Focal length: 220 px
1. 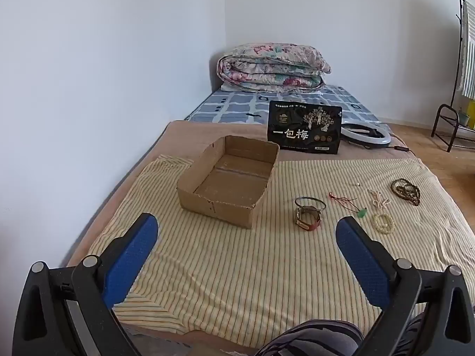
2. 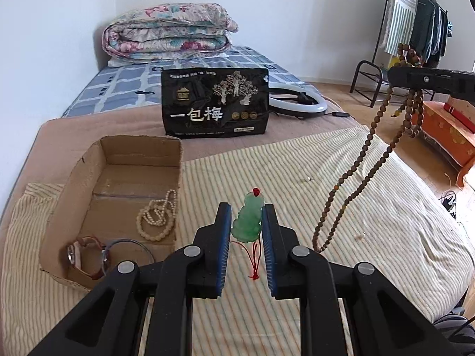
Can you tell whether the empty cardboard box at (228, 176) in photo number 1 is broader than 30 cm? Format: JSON {"estimate": false}
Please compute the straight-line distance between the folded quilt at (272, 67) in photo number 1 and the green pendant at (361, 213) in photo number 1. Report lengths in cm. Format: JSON {"estimate_cm": 113.5}
